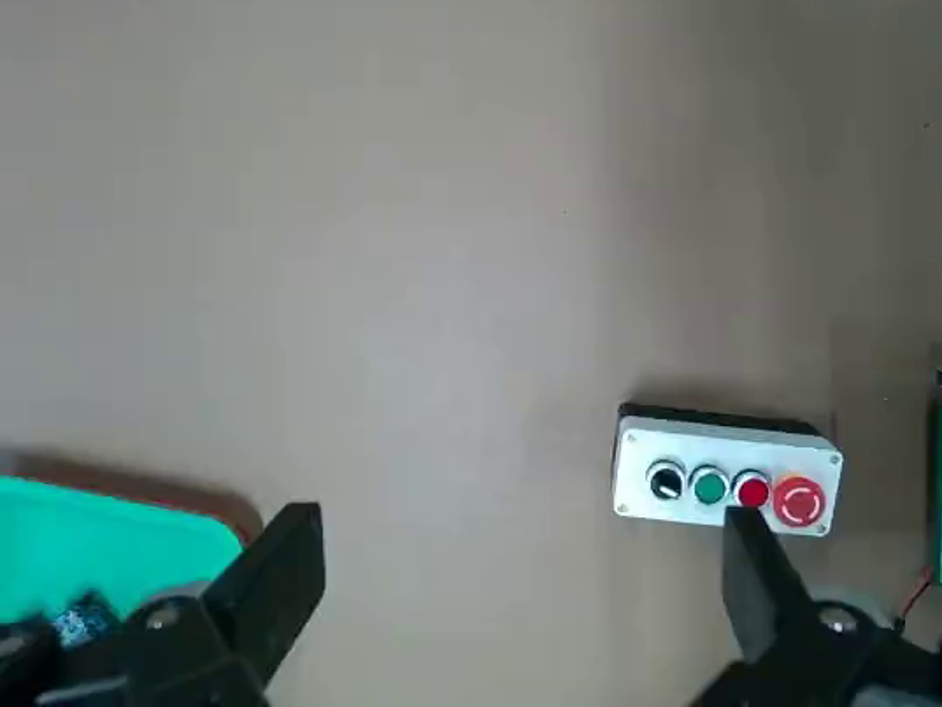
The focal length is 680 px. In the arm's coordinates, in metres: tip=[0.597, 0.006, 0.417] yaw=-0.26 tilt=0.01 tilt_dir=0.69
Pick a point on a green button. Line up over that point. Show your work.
Green button: at (707, 486)
Where the gripper would land: (559, 297)
Gap right in the picture ~ 0.112 m
Gap up in the picture ~ -0.136 m
Picture right, in the arm's axes = (cos(yaw), sin(yaw)) = (cos(-0.26), sin(-0.26)) = (0.966, -0.257)
Picture up, in the arm's axes = (-sin(yaw), cos(yaw)) = (0.257, 0.966)
Move = gap right * picture right + gap up * picture up = 0.112 * (0.966, -0.257) + (-0.136) * (0.257, 0.966) = (0.073, -0.160) m
Goal = tip + move = (0.597, 0.006) + (0.073, -0.160) = (0.670, -0.154) m
Distance to move = sqrt(0.073**2 + (-0.160)**2) = 0.176 m
Lined up before the move (within 0.02 m)? 0.176 >= 0.02, so no
